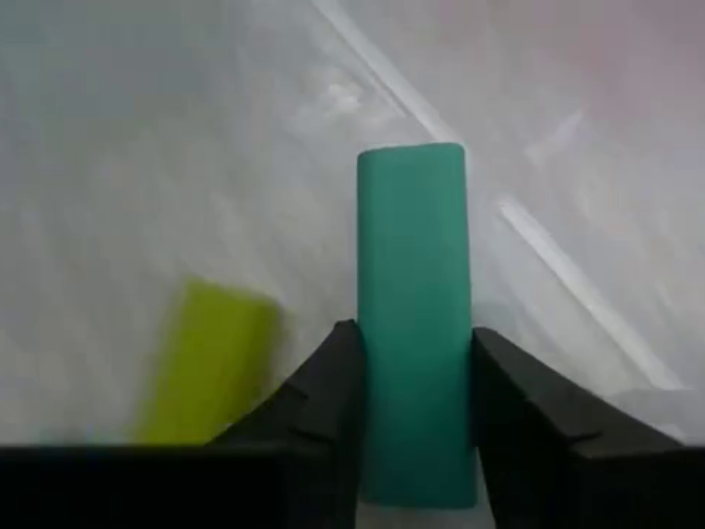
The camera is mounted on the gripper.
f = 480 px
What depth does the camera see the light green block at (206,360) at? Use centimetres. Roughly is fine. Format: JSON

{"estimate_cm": 11}

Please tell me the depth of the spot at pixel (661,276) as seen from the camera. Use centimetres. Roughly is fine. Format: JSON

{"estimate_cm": 11}

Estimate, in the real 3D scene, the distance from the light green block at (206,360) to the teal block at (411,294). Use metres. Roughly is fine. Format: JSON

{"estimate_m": 0.05}

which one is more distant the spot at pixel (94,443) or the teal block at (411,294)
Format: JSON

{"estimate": "spot at pixel (94,443)"}

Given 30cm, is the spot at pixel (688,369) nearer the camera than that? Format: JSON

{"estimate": true}

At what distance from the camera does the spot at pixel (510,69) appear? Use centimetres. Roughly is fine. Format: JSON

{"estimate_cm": 13}

